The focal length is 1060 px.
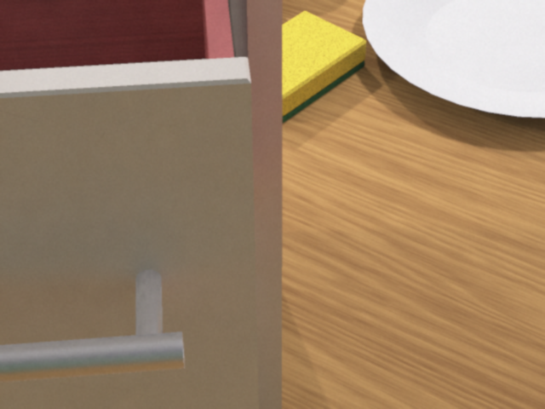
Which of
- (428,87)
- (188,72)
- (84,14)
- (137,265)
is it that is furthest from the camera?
(428,87)

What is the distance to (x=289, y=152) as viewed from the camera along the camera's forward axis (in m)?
0.78

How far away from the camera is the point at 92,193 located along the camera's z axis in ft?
1.01

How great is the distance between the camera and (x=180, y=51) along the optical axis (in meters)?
0.46

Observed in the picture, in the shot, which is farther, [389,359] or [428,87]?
[428,87]

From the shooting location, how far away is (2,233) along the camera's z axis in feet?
1.03

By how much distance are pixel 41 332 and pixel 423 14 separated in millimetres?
625

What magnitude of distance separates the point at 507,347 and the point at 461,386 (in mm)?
43

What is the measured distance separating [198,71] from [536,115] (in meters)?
0.53

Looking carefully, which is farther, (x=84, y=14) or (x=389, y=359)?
(x=389, y=359)

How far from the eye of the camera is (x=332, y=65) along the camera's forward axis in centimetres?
81.6

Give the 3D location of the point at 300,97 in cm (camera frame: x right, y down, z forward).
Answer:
(2.1, -8.1, 80.2)

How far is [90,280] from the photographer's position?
1.088 feet

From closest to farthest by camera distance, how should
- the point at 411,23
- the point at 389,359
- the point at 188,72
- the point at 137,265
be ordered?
1. the point at 188,72
2. the point at 137,265
3. the point at 389,359
4. the point at 411,23

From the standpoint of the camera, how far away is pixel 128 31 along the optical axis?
0.45 m

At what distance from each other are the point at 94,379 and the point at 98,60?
15.7 cm

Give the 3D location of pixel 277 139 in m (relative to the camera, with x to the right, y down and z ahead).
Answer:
(0.002, -0.028, 0.461)

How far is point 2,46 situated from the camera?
45.1cm

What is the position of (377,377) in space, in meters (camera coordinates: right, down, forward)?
(0.062, 0.102, 0.626)

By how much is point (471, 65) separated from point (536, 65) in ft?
0.17

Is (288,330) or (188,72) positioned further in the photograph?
(288,330)

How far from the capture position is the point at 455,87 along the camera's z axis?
2.672 feet

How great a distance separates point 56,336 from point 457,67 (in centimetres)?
56.6
